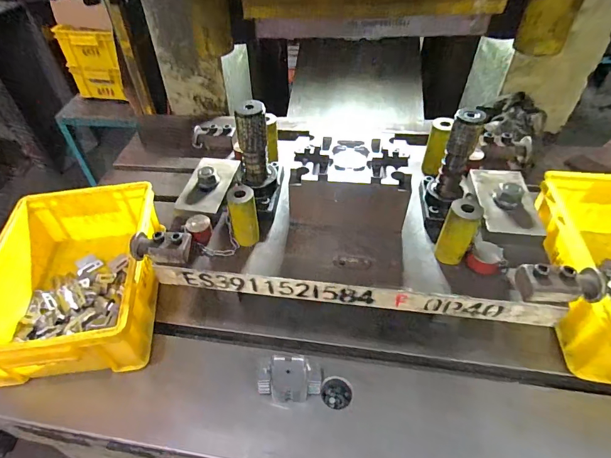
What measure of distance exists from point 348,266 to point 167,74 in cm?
74.2

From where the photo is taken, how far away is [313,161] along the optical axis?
592 mm

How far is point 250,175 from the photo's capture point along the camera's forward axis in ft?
2.120

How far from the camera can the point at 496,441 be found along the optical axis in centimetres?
54.3

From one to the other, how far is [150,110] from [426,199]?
100.9 centimetres

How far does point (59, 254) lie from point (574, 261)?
947 millimetres

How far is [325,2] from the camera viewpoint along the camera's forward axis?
372 mm

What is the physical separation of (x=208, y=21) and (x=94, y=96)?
1.363 meters

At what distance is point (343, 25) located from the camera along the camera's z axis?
0.391 meters

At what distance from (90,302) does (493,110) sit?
0.960m

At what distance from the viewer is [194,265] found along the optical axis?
574 mm

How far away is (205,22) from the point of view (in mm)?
359

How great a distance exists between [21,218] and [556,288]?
0.893m

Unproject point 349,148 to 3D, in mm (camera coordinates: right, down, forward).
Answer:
(69, -131, 624)

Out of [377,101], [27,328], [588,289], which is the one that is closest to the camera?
[588,289]

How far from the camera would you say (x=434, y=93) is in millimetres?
1844

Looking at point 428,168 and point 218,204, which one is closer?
point 218,204

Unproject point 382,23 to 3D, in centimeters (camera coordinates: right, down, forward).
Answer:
(7.5, -20.6, 38.7)

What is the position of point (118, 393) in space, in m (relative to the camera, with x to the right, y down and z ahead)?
(-0.303, 0.265, 0.579)

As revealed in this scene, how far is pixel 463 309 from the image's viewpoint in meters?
0.560

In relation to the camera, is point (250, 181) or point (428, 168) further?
point (428, 168)

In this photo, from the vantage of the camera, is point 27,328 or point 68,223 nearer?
point 27,328

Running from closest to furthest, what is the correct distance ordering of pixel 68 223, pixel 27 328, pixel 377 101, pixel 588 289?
pixel 588 289
pixel 27 328
pixel 68 223
pixel 377 101
